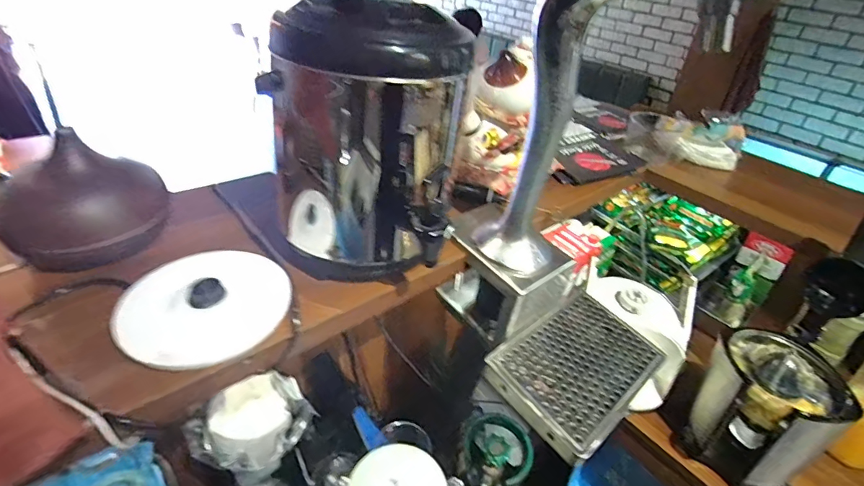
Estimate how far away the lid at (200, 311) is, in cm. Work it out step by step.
Edges: (113, 340), (291, 281)
Real span ≈ 20.2 cm
Span in the image = √((291 − 113)² + (340 − 281)²) = 188 px
Focal length ≈ 430 px
Depth = focal length × real span ÷ span in the image = 430 × 20.2 ÷ 188 = 46.2 cm
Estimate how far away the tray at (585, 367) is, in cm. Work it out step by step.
Edges: (528, 425), (629, 326)
Real span ≈ 19.7 cm
Span in the image = √((629 − 528)² + (425 − 326)²) = 141 px
Depth = focal length × real span ÷ span in the image = 430 × 19.7 ÷ 141 = 60.1 cm
